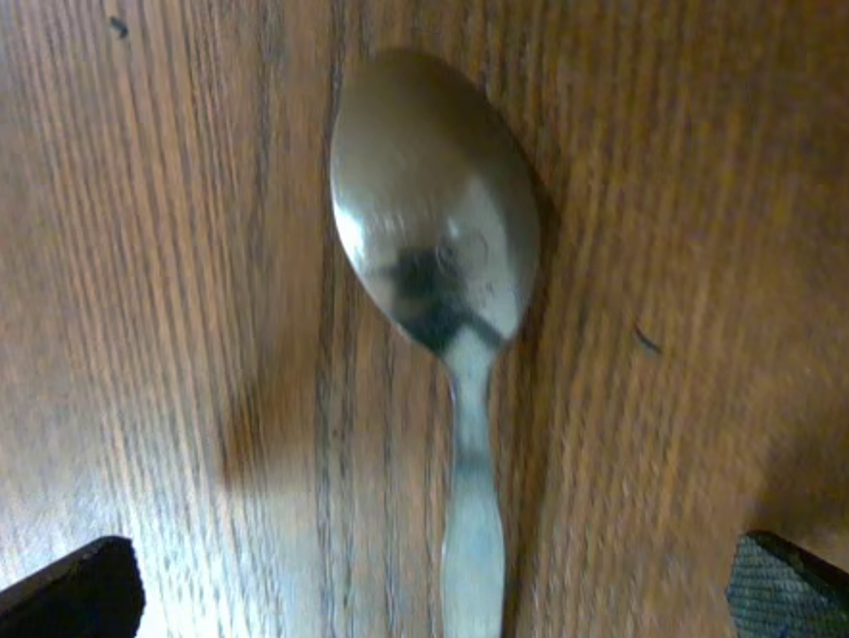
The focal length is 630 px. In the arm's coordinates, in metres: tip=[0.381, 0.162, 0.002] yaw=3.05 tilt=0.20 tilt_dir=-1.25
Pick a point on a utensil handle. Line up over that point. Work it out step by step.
Utensil handle: pixel (473, 548)
Going straight down, the gripper lands at: (441, 524)
Gap right in the image ~ 0.006 m
Gap up in the image ~ -0.004 m
Image right, in the arm's axes = (cos(yaw), sin(yaw)) = (cos(3.05), sin(3.05)) = (-0.996, 0.091)
Image up, in the arm's axes = (-sin(yaw), cos(yaw)) = (-0.091, -0.996)
Move = gap right * image right + gap up * image up = 0.006 * (-0.996, 0.091) + (-0.004) * (-0.091, -0.996) = (-0.006, 0.005) m
New position = tip + move = (0.381, 0.162) + (-0.006, 0.005) = (0.375, 0.167) m
Distance to move = sqrt((-0.006)**2 + 0.005**2) = 0.008 m
Lined up to begin with (within 0.02 m)? 0.008 < 0.02, so yes
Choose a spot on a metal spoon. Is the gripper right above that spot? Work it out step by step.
Metal spoon: pixel (431, 183)
Going straight down, the gripper lands at: (441, 524)
Gap right in the image ~ -0.001 m
Gap up in the image ~ 0.056 m
Image right, in the arm's axes = (cos(yaw), sin(yaw)) = (cos(3.05), sin(3.05)) = (-0.996, 0.091)
Image up, in the arm's axes = (-sin(yaw), cos(yaw)) = (-0.091, -0.996)
Move = gap right * image right + gap up * image up = -0.001 * (-0.996, 0.091) + 0.056 * (-0.091, -0.996) = (-0.004, -0.056) m
New position = tip + move = (0.381, 0.162) + (-0.004, -0.056) = (0.377, 0.106) m
Distance to move = sqrt((-0.004)**2 + (-0.056)**2) = 0.056 m
Lined up (within 0.02 m)? 0.056 >= 0.02, so no
